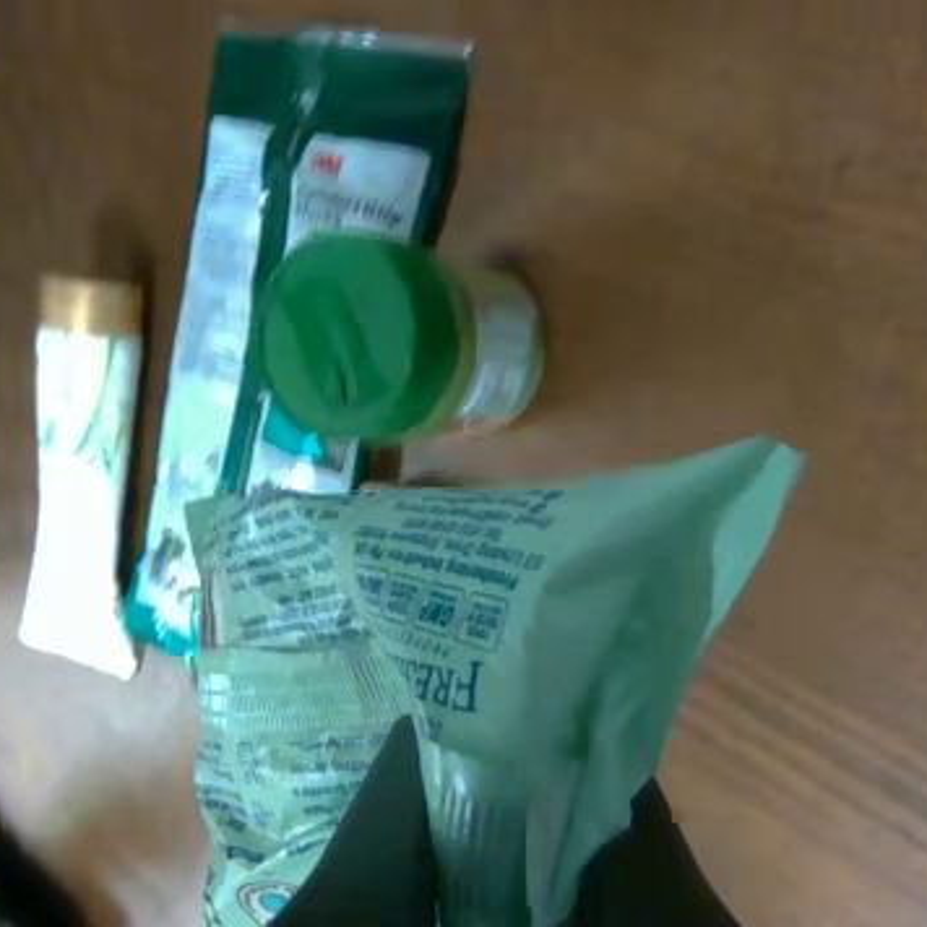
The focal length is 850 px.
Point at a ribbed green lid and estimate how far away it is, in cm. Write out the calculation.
Position in the image: (358, 313)
Edges: (360, 238), (360, 436)
Span in the image = 436 − 238 = 198 px
Actual span ≈ 6.0 cm
Depth = focal length × actual span / span in the image = 850 × 6.0 / 198 = 25.8 cm
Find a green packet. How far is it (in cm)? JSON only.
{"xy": [553, 683], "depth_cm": 7.7}
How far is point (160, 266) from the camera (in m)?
0.43
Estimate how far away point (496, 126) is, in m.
0.33
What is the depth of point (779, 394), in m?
0.28
